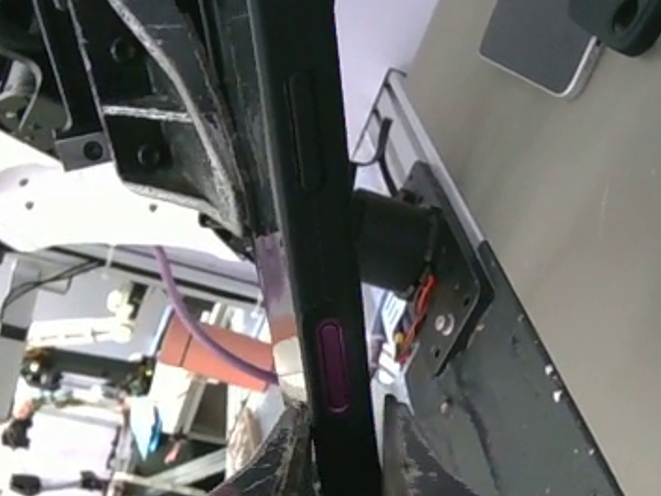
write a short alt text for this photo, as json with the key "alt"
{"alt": "close-up from a robot gripper of a slim black object with a purple button on its edge, with a cluttered room behind"}
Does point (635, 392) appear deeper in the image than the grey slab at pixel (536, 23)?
no
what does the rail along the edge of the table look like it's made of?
metal, maybe aluminium
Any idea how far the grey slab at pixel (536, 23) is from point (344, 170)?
The vector from the grey slab at pixel (536, 23) to point (344, 170) has a length of 37.7 centimeters.
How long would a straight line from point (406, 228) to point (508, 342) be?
The vector from point (406, 228) to point (508, 342) has a length of 12.5 centimeters.
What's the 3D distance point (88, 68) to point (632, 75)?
The 3D distance between point (88, 68) and point (632, 75) comes to 25.5 centimeters.
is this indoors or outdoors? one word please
indoors
